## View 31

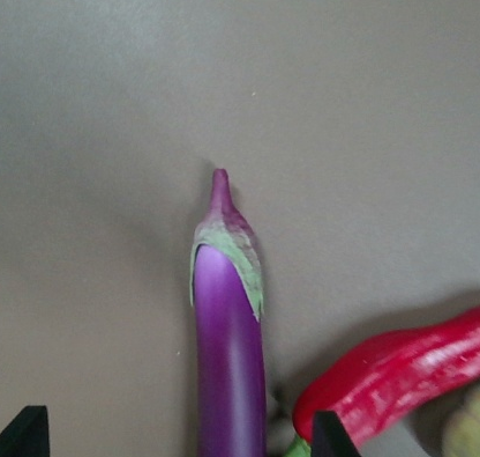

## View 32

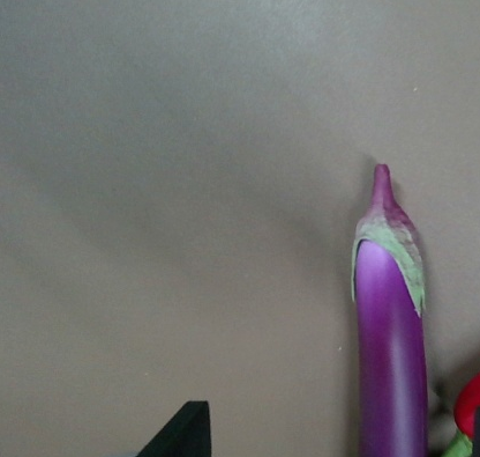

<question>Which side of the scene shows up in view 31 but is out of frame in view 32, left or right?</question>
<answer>Right</answer>
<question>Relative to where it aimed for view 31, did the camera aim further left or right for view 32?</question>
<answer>Left</answer>
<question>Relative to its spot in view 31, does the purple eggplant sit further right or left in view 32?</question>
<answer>Right</answer>
